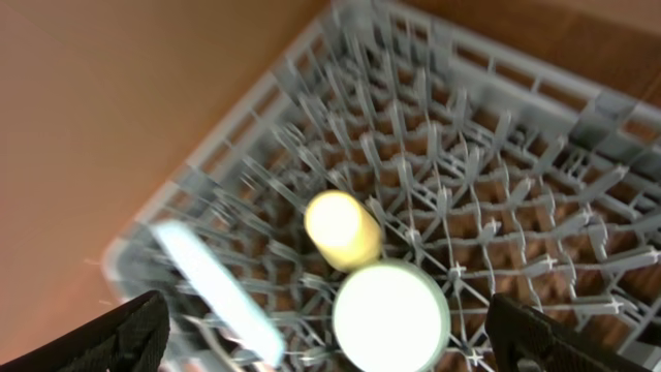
**Question:** How far apart are the jaw tips and the yellow cup seen at (343, 228)? (in centimetres) Round it. Tell me briefly.
**Answer:** Looks like 23 centimetres.

